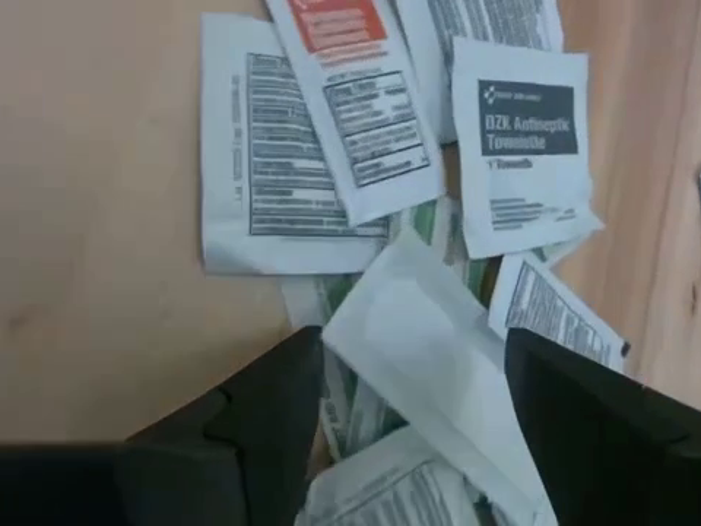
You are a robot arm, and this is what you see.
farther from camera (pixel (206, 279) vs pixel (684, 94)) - pixel (684, 94)
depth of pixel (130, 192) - 9.7cm
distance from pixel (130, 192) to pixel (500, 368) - 10.0cm
